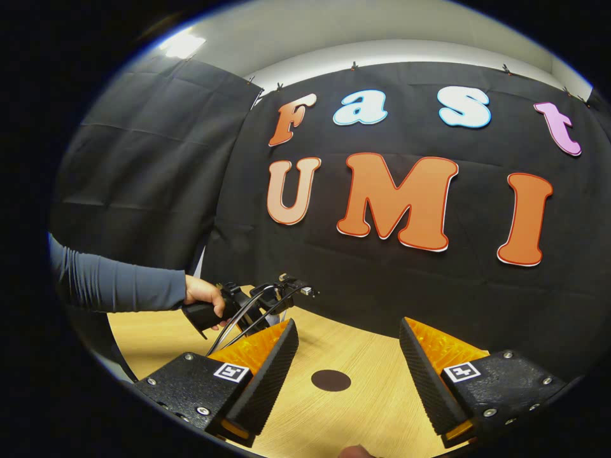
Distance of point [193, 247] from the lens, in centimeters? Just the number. 92.7
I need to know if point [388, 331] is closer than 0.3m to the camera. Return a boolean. False
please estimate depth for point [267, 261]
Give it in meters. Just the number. 0.899
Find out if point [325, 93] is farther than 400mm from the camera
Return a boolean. True
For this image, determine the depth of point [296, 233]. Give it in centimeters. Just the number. 78.9
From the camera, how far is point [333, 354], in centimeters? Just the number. 45.5
